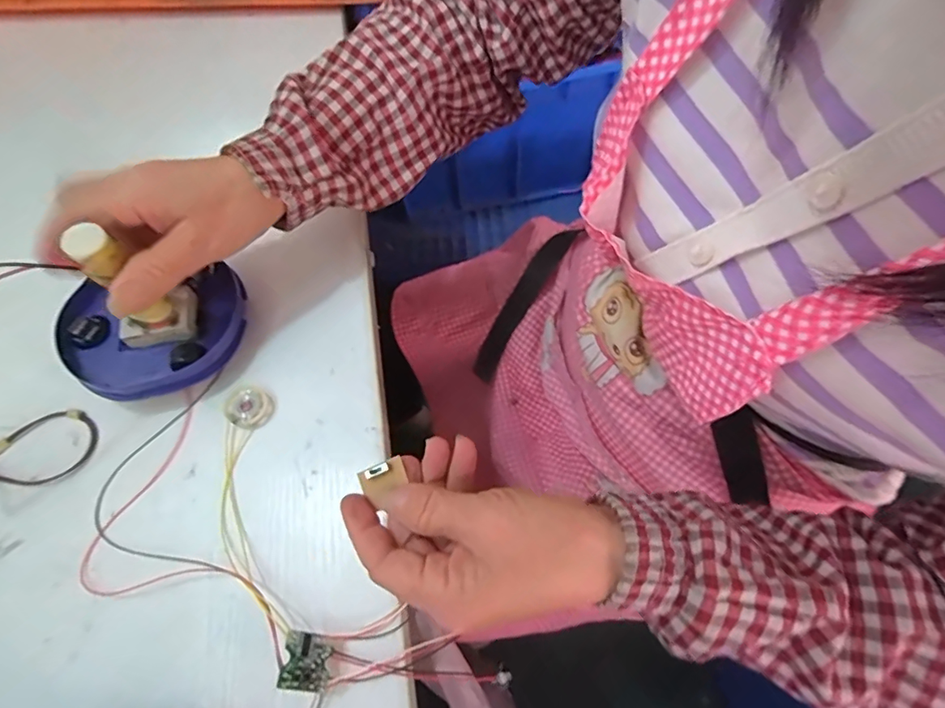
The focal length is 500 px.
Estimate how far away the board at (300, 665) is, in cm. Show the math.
Endpoints: (313, 633), (300, 691)
True size ≈ 2.9 cm
Size in the image = √((313 - 300)² + (691 - 633)²) = 59 px
Depth = focal length × true size / size in the image = 500 × 2.9 / 59 = 24.6 cm
